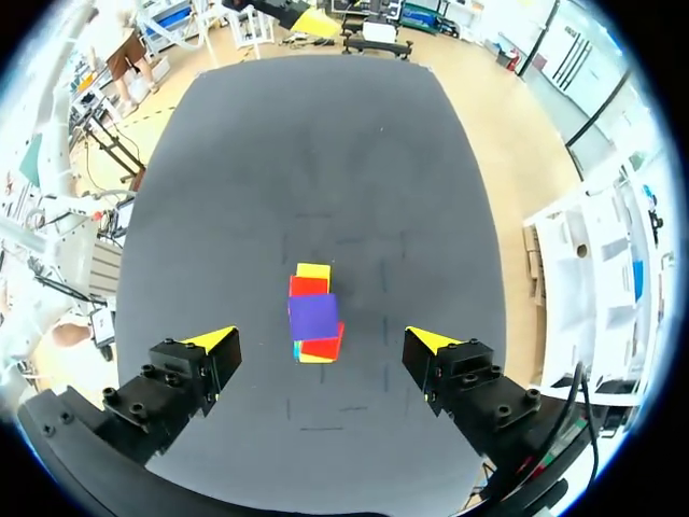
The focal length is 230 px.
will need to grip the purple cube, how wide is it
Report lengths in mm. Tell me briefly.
Just about 35 mm.
